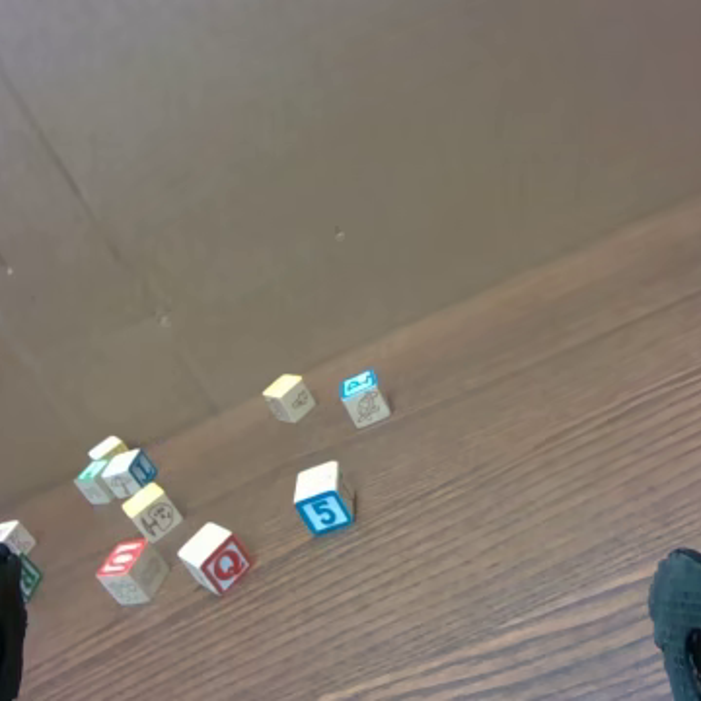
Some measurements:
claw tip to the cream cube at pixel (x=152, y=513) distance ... 43.4 cm
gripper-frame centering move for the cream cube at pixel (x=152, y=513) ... left: 15.7 cm; down: 24.8 cm
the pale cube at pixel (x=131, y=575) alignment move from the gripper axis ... left: 15.0 cm; down: 24.3 cm
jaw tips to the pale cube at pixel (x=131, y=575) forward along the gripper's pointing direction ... 24.8 cm
